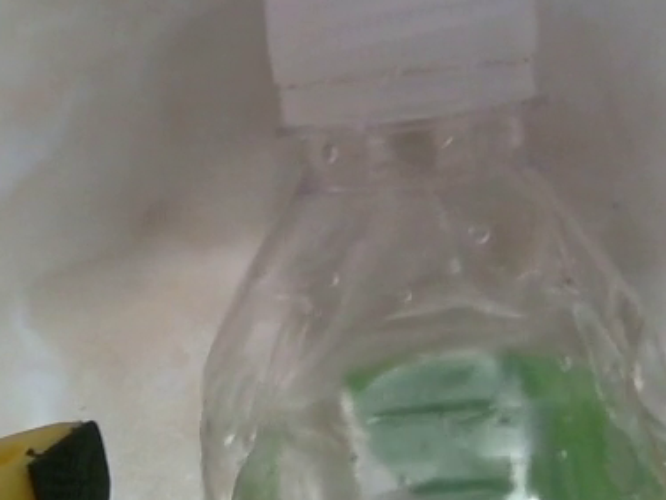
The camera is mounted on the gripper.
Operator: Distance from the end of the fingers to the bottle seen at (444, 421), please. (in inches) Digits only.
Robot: 0.6
